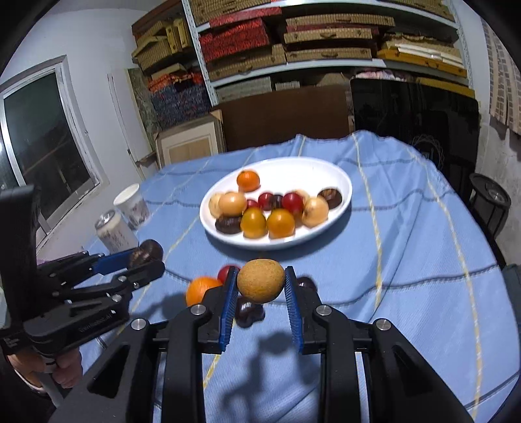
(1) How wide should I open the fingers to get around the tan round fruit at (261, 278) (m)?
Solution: about 0.027 metres
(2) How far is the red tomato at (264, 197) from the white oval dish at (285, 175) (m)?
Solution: about 0.111 metres
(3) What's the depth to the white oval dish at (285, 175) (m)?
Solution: about 0.405 metres
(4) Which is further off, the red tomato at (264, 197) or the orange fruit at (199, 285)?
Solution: the red tomato
